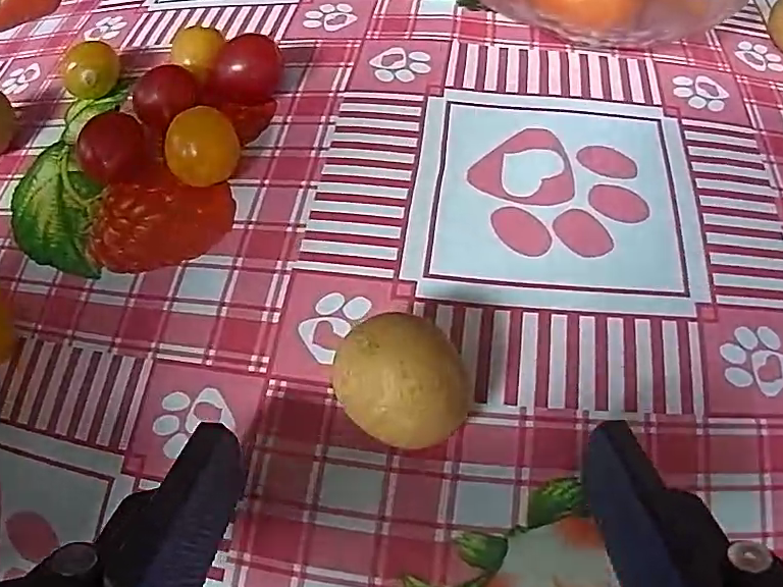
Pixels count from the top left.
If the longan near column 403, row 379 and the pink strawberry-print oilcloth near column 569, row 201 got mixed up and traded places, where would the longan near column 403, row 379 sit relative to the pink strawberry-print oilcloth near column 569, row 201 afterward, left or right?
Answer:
right
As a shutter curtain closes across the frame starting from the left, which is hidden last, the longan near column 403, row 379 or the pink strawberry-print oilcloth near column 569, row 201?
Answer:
the pink strawberry-print oilcloth
